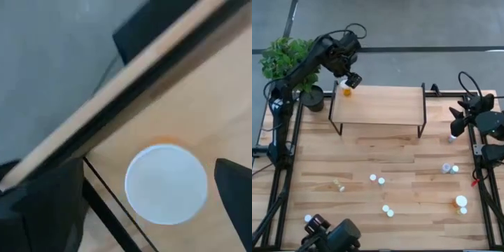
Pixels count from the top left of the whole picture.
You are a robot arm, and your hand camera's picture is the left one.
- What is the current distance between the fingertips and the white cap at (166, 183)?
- From the fingertips, the distance to the white cap at (166, 183) comes to 0.022 meters.
